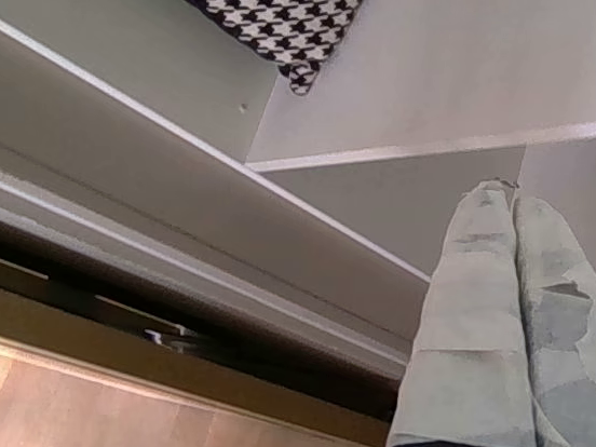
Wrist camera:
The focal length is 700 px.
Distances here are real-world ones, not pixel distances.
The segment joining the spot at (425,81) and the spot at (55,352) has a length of 477 millimetres.
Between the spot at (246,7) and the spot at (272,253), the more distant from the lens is the spot at (272,253).
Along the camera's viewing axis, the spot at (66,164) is 674 millimetres out.
